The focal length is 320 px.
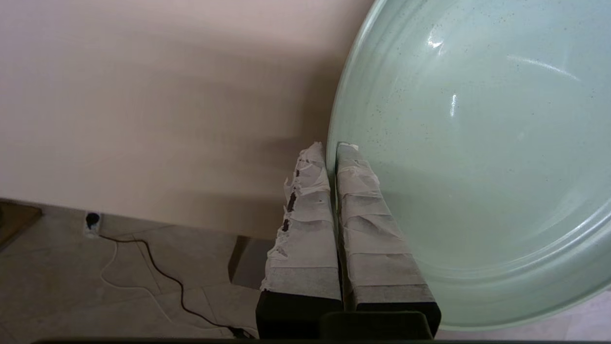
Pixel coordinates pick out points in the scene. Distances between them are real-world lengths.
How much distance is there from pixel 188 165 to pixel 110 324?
165.6 cm

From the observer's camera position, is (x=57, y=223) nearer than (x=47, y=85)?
No

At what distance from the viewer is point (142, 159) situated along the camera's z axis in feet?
0.510

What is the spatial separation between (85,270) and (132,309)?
267 mm

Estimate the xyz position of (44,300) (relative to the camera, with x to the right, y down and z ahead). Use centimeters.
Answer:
(-110.7, 54.3, 132.3)

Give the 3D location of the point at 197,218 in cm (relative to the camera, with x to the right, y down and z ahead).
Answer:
(-5.8, 2.5, 17.0)

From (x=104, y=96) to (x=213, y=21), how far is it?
60 mm

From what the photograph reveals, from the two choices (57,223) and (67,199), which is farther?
(57,223)

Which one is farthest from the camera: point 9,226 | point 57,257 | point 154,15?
point 57,257

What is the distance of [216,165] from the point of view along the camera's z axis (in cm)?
16.1

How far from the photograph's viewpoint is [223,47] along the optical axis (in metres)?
0.137

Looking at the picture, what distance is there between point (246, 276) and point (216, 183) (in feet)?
3.095

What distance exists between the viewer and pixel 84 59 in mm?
134

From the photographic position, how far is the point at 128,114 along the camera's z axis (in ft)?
0.477

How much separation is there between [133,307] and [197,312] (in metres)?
0.276

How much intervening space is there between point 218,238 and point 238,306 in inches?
15.48

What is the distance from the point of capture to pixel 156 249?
4.120 ft

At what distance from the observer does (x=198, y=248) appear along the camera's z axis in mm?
1271

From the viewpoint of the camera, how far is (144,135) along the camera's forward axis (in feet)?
0.494

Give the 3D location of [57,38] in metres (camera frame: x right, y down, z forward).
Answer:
(-0.102, -0.055, 0.130)

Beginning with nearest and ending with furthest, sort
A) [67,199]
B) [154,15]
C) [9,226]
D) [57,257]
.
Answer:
1. [154,15]
2. [67,199]
3. [9,226]
4. [57,257]

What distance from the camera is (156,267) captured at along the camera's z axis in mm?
1298

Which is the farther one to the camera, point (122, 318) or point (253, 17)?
point (122, 318)
